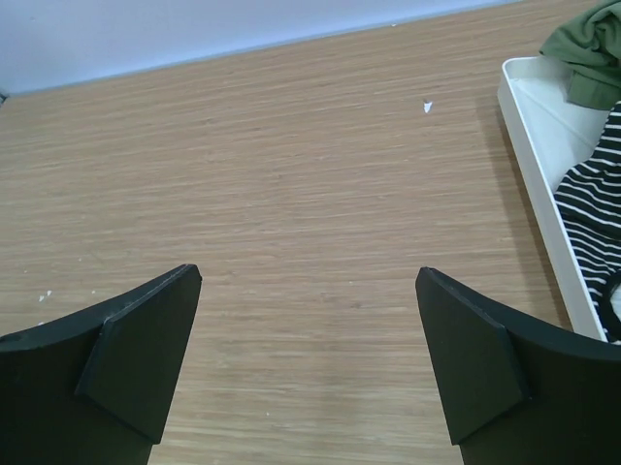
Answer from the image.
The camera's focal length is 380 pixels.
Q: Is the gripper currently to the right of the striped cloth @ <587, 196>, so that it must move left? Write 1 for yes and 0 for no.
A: 0
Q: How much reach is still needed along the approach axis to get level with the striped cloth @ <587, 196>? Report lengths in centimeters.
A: 14.9
